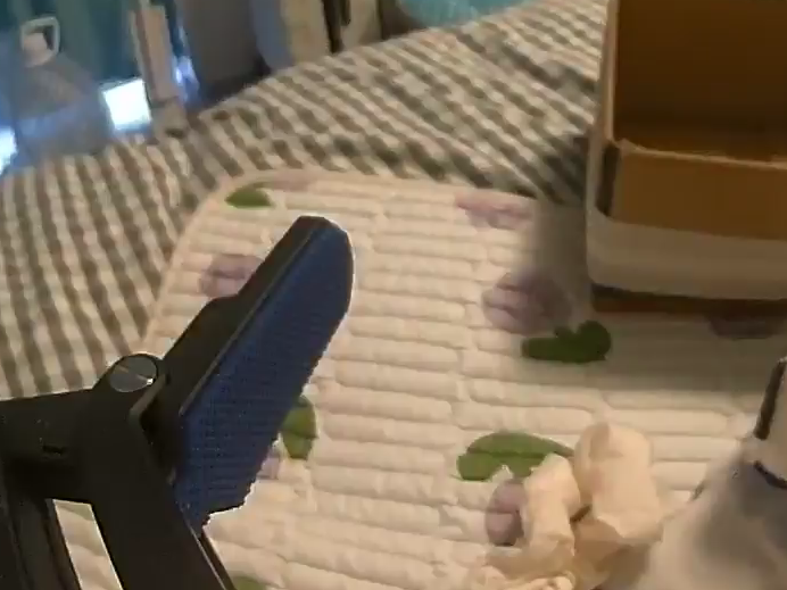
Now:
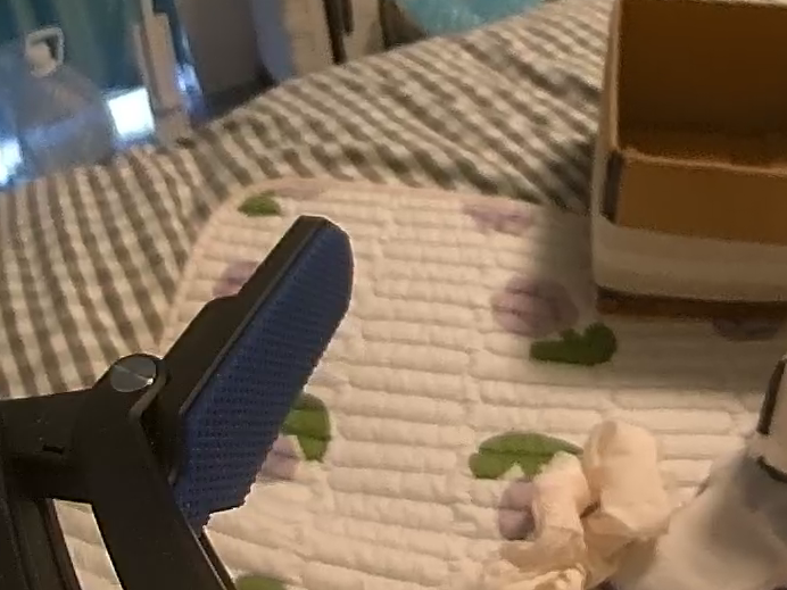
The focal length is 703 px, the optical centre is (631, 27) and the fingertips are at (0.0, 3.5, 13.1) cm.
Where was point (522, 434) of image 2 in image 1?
[511, 435]
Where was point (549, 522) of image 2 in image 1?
[538, 528]
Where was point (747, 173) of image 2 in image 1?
[747, 168]
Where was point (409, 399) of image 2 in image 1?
[395, 397]
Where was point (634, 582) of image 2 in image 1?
out of view
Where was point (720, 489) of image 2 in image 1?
[715, 494]
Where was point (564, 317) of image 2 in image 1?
[557, 314]
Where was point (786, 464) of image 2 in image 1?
[784, 469]
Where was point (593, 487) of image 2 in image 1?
[584, 492]
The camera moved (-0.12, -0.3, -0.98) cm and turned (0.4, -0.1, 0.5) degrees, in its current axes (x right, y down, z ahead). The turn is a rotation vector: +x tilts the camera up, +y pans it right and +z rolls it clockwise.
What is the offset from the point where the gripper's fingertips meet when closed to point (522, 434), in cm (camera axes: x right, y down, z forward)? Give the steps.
Match in image 1: (511, 435)
Lens distortion: too large to triangulate
Depth ≈ 27.4 cm
Right of the camera ≈ -4.9 cm
Down from the camera ≈ 18.3 cm
Offset = (right, down, depth) − fingertips = (-4.9, 18.3, 27.4) − (0.0, 3.5, 13.1) = (-4.9, 14.8, 14.3) cm
Between the fingers? no
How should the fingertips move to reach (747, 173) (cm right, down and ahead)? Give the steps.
Match in image 1: (747, 168)
Lens distortion: small
Corrected for the turn = (747, 168) rotated by (-0.4, 0.1, -0.5) degrees = (750, 172)
Parallax in x = 750 − 747 = 3 px, too small to triangulate
Depth ≈ 31.0 cm
Right of the camera ≈ 5.3 cm
Down from the camera ≈ 6.6 cm
Offset = (right, down, depth) − fingertips = (5.3, 6.6, 31.0) − (0.0, 3.5, 13.1) = (5.3, 3.1, 17.9) cm
Between the fingers? no
